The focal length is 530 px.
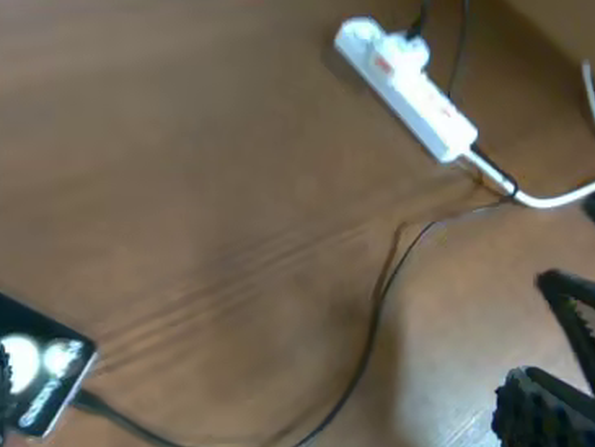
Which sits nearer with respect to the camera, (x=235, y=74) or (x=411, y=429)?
(x=411, y=429)

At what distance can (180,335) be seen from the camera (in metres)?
0.386

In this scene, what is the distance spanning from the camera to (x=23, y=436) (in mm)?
316

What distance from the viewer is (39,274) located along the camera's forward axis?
370mm

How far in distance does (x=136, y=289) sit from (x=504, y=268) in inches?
14.32

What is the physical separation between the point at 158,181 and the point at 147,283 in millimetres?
96

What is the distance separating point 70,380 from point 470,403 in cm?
31.2

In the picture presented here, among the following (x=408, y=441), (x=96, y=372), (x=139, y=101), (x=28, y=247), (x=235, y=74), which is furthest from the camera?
(x=235, y=74)

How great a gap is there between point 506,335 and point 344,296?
163 mm

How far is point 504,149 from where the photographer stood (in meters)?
0.657

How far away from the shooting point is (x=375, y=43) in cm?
59.1

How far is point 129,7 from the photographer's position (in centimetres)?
55.1

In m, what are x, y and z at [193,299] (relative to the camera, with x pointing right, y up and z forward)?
(-0.080, -0.058, 0.405)

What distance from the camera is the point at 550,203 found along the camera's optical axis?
62.4cm

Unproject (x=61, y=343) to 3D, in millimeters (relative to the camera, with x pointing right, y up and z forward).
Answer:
(-157, -80, 345)

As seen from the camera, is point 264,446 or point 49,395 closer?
point 49,395

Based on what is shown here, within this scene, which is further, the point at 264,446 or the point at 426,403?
the point at 426,403

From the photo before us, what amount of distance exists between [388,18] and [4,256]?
0.577m

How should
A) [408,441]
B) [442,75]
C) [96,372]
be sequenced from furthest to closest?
[442,75], [408,441], [96,372]

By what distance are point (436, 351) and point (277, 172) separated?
8.36 inches

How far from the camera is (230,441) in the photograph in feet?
1.185

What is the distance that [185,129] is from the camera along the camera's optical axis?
48.9 cm

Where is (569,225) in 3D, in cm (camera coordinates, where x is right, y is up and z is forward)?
(31.0, -0.2, 62.3)
